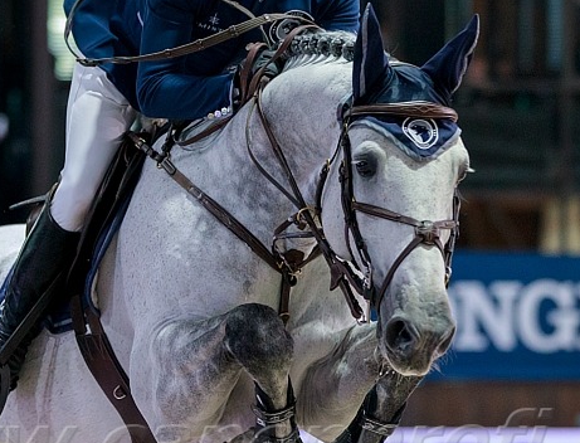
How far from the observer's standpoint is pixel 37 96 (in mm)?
21499

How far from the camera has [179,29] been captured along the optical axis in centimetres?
684

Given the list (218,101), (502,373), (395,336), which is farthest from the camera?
(502,373)

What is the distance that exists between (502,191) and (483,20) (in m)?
1.27

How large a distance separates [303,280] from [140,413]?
535mm

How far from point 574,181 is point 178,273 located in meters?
16.2

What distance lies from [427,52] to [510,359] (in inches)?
96.6

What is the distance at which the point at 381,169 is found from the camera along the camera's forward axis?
234 inches

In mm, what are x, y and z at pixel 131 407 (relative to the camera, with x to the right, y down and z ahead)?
(-351, 411, 7220)

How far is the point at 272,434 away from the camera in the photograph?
634 centimetres

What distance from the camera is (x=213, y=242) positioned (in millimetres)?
6718

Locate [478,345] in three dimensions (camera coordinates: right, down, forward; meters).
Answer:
(1.21, 0.79, 20.86)

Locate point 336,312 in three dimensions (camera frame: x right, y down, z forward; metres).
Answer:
(0.10, 0.19, 6.94)

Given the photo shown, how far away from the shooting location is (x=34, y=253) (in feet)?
24.4

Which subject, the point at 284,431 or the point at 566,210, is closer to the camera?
the point at 284,431

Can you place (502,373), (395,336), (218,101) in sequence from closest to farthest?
(395,336)
(218,101)
(502,373)

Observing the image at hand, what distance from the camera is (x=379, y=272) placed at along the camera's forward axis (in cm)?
586

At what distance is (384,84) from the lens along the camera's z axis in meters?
6.07

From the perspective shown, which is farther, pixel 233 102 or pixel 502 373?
pixel 502 373

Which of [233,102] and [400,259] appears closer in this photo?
[400,259]

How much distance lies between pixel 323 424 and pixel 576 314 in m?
14.4

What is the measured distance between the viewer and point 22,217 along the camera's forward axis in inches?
831

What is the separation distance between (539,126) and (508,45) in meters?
0.77
